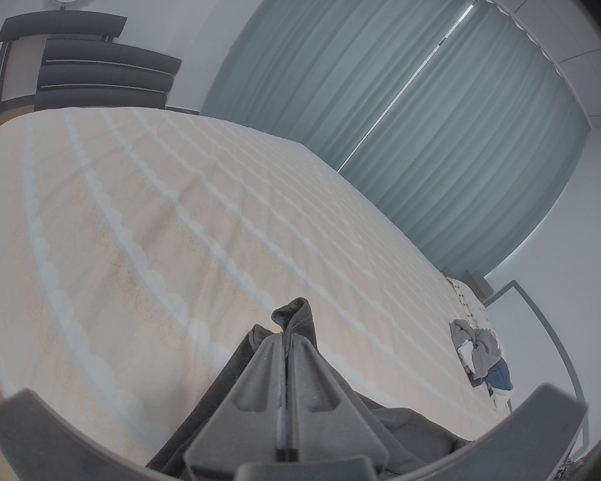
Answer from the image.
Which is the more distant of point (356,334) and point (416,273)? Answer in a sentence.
Between point (356,334) and point (416,273), the more distant from the lens is point (416,273).
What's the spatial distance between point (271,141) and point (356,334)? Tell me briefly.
Straight-line distance, point (271,141) to point (356,334): 793 millimetres.
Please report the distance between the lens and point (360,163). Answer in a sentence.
Point (360,163) has a depth from the camera of 1425 millimetres.
